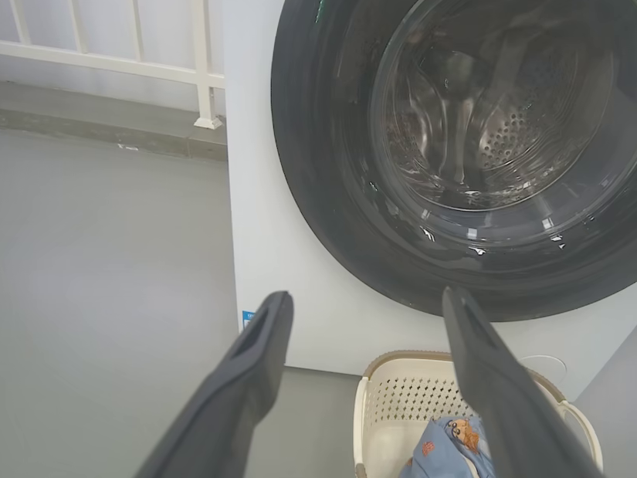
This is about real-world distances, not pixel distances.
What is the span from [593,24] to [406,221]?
10.95 inches

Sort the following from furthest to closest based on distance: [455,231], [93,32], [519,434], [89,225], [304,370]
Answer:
1. [93,32]
2. [89,225]
3. [304,370]
4. [455,231]
5. [519,434]

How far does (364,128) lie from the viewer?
1.307 ft

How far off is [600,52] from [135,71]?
1.183 meters

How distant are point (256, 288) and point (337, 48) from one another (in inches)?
12.93

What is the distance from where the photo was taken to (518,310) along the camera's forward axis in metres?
0.449

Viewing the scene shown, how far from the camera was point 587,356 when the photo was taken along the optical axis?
1.790 ft

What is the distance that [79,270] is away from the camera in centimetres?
82.0

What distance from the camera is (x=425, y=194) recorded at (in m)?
0.468

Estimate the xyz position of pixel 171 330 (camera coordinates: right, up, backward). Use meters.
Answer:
(-0.254, -0.159, -0.716)

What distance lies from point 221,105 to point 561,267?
1.023 meters

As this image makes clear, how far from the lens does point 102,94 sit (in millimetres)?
1299

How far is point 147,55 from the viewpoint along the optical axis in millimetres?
1140

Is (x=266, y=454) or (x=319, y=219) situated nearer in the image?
(x=319, y=219)

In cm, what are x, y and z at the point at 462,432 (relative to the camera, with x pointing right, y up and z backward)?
(19.2, -26.0, -49.7)

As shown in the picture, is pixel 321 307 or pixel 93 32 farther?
pixel 93 32

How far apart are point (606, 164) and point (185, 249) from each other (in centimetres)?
80.7

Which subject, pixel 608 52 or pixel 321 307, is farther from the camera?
pixel 321 307

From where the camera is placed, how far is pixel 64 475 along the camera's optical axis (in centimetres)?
51.2

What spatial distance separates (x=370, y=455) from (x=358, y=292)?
0.237 metres

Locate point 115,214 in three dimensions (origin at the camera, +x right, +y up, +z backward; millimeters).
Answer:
(-479, 60, -986)

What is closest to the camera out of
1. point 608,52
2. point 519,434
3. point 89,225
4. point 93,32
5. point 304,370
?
point 519,434

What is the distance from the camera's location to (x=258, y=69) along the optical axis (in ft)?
1.235
